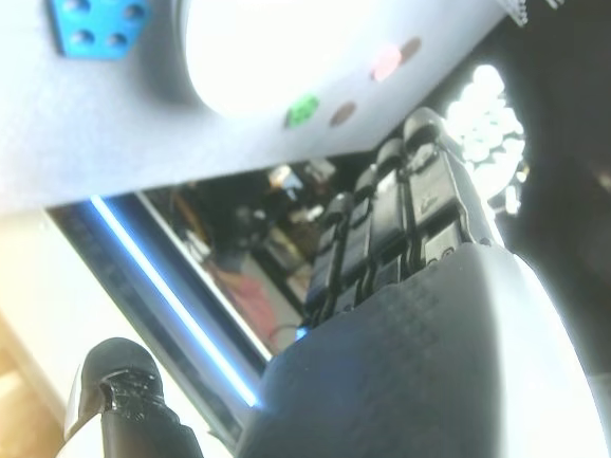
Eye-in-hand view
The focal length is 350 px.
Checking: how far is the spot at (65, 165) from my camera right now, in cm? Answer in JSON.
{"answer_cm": 26.0}

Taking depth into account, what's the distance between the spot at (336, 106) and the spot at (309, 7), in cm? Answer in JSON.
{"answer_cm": 21.1}

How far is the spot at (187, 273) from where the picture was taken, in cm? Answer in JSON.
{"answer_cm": 49.5}

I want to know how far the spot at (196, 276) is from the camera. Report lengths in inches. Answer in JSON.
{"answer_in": 19.6}

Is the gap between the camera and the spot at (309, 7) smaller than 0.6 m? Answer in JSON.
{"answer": true}

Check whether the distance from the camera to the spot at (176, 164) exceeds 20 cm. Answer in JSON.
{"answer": true}

